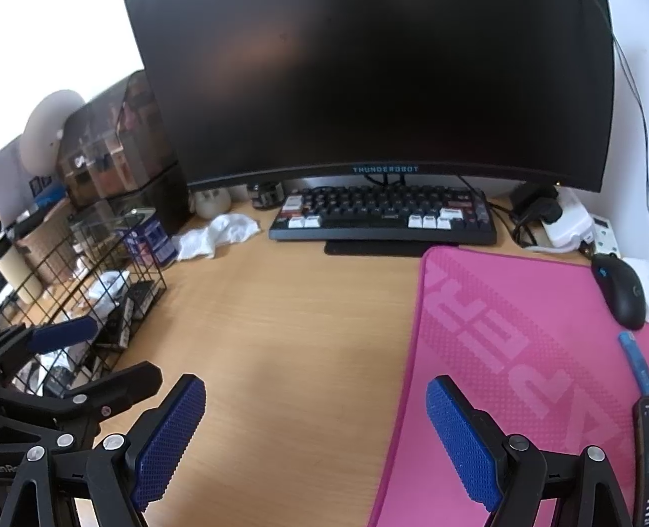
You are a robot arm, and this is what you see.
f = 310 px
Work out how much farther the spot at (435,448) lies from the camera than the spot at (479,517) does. Estimated 2.0 in.
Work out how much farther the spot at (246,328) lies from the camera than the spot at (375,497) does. Estimated 6.1 in.
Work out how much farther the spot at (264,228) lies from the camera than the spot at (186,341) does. Estimated 6.8 in.
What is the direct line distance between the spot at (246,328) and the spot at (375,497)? Around 8.6 in, point to point.
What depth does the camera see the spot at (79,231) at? It's about 16.2 in away.
